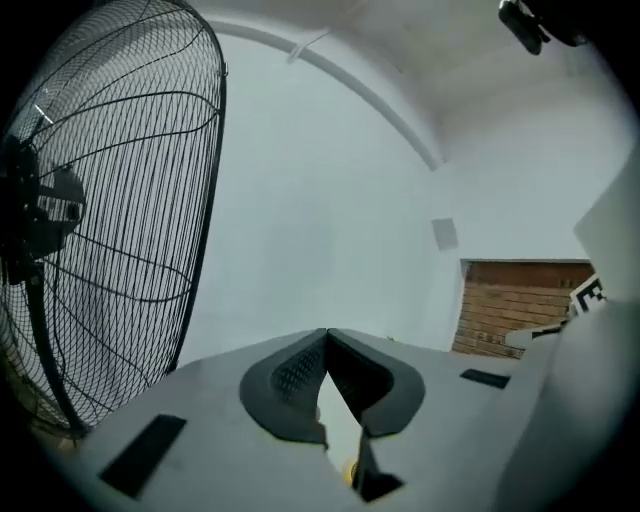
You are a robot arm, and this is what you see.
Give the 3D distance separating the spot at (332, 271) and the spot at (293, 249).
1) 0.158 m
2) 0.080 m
1)
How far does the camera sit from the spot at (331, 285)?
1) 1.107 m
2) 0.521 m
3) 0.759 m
2)
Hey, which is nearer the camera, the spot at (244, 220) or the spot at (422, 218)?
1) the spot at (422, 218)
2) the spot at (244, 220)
2)
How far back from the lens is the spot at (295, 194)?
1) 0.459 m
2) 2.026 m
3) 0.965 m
1)
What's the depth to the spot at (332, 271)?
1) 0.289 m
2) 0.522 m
2)
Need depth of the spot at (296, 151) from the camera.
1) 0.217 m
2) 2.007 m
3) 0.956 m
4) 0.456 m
4)
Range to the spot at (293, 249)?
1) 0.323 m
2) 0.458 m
2)
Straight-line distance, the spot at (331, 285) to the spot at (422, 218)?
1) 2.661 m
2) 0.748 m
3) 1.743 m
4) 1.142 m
2)
